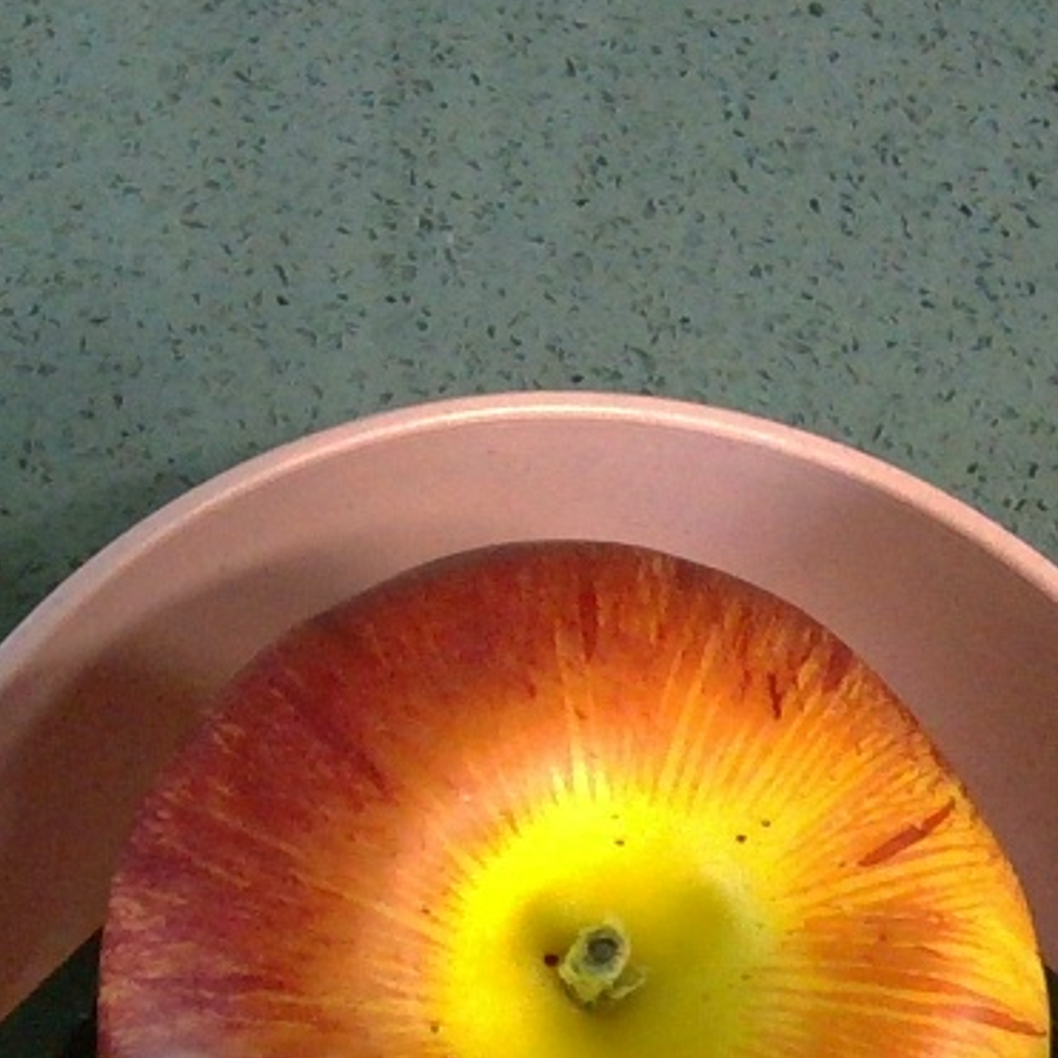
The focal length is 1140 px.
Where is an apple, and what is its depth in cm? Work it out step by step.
Pixel: (574, 996)
Opposite edges: (104, 948), (1036, 948)
Size in pixels = 1036 − 104 = 932 px
Real size ≈ 6.1 cm
Depth = focal length × real size ÷ size in pixels = 1140 × 6.1 ÷ 932 = 7.5 cm
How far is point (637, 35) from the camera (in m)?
0.21
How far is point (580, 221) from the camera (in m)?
0.19
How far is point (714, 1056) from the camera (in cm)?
6.9
